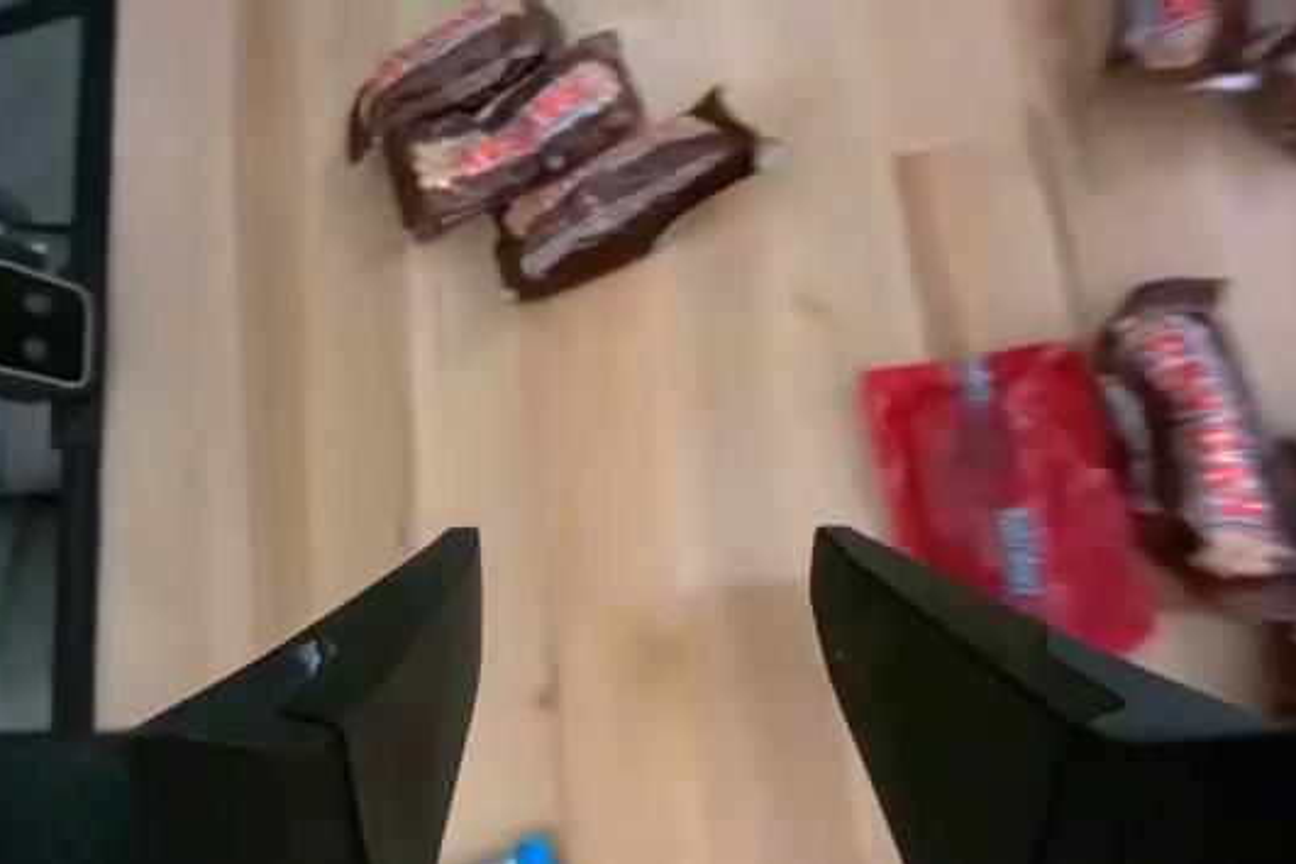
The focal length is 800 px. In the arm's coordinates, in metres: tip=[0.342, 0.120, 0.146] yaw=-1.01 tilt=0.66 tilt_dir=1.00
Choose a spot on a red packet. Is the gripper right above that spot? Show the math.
Red packet: at (1006, 504)
Where the gripper would land: (780, 598)
Gap right in the picture ≈ 0.066 m
Gap up in the picture ≈ 0.027 m
Picture right, in the arm's axes = (cos(yaw), sin(yaw)) = (cos(-1.01), sin(-1.01)) = (0.532, -0.847)
Picture up, in the arm's axes = (-sin(yaw), cos(yaw)) = (0.847, 0.532)
Move = gap right · picture right + gap up · picture up = 0.066 · (0.532, -0.847) + 0.027 · (0.847, 0.532) = (0.058, -0.042) m
New position = tip + move = (0.342, 0.120) + (0.058, -0.042) = (0.400, 0.078) m
Distance to move = √(0.058² + (-0.042)²) = 0.072 m
Lined up (within 0.02 m)? 0.072 ≥ 0.02, so no
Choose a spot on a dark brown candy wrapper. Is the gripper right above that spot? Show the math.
Dark brown candy wrapper: at (464, 159)
Where the gripper would land: (780, 598)
Gap right in the picture ≈ -0.098 m
Gap up in the picture ≈ 0.151 m
Picture right, in the arm's axes = (cos(yaw), sin(yaw)) = (cos(-1.01), sin(-1.01)) = (0.532, -0.847)
Picture up, in the arm's axes = (-sin(yaw), cos(yaw)) = (0.847, 0.532)
Move = gap right · picture right + gap up · picture up = -0.098 · (0.532, -0.847) + 0.151 · (0.847, 0.532) = (0.076, 0.163) m
New position = tip + move = (0.342, 0.120) + (0.076, 0.163) = (0.418, 0.283) m
Distance to move = √(0.076² + 0.163²) = 0.180 m
Lined up (within 0.02 m)? 0.180 ≥ 0.02, so no
